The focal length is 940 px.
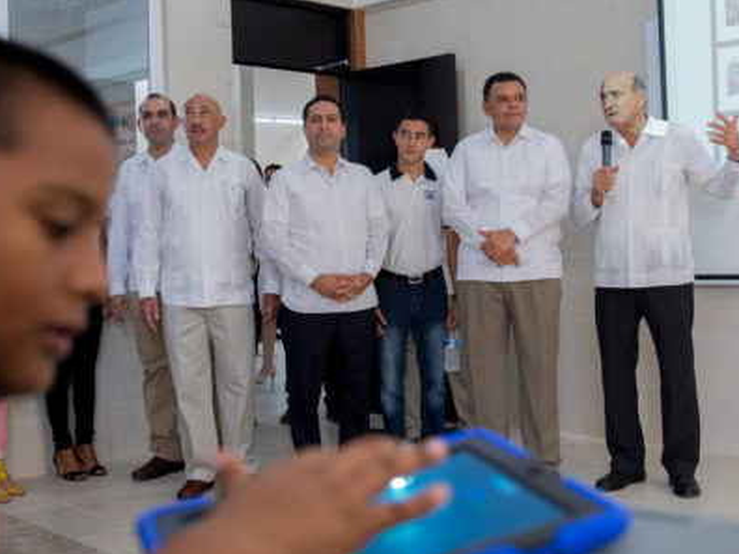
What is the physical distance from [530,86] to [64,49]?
234 cm

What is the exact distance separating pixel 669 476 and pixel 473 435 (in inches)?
126

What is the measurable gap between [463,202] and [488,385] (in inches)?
32.2

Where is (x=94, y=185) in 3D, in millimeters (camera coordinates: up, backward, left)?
(59, -620, 173)

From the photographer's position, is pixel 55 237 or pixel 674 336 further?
pixel 674 336

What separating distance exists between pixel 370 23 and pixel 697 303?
9.04ft

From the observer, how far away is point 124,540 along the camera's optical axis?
3528 mm

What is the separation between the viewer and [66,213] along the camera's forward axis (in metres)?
0.59

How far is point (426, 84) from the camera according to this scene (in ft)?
17.4

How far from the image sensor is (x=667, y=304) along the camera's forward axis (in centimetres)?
365

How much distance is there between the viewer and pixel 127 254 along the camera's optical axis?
454 centimetres

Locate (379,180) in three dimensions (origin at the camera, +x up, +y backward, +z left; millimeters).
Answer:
(479, -4625, -57)

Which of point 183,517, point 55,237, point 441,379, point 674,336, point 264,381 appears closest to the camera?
point 55,237

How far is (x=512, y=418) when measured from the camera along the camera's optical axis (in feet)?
16.7

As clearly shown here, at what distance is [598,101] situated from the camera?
4532 millimetres

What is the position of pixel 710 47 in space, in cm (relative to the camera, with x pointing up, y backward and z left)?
(102, -399, -151)

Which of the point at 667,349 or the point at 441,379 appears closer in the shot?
the point at 667,349

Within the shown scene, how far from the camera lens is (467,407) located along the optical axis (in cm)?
489

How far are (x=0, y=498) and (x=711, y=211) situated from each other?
3299 mm

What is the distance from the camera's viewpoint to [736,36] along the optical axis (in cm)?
390

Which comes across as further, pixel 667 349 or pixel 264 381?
pixel 264 381

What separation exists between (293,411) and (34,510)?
3.65 ft

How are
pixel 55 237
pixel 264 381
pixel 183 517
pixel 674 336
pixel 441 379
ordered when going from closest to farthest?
pixel 55 237 → pixel 183 517 → pixel 674 336 → pixel 441 379 → pixel 264 381
